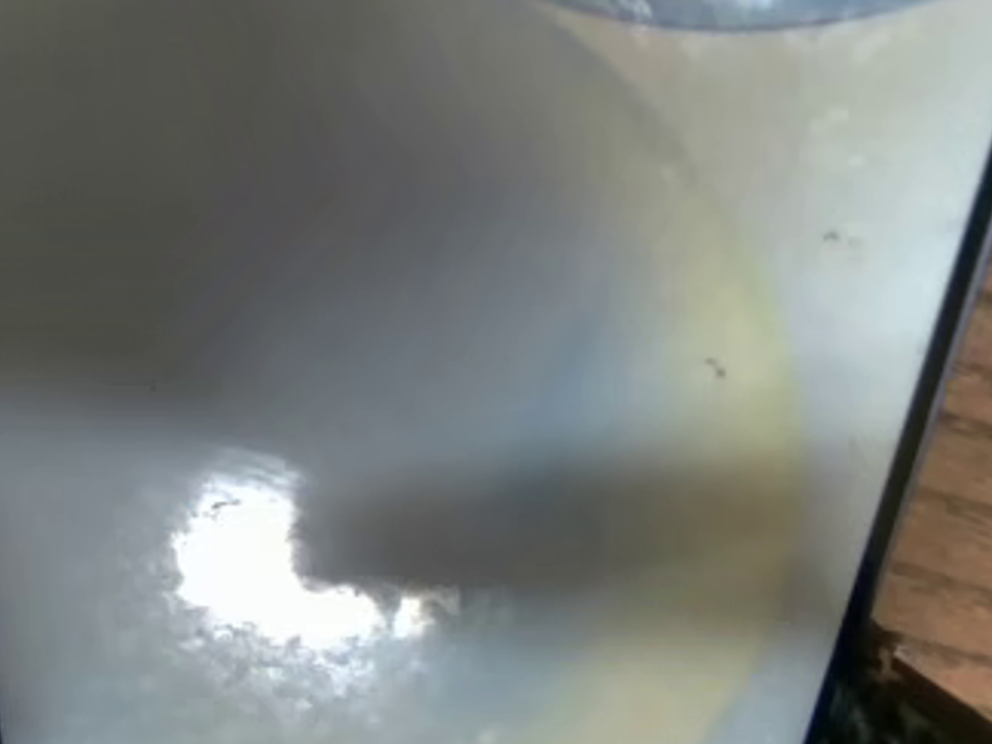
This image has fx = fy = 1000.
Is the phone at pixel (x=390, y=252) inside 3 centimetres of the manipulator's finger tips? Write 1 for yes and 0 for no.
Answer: 0
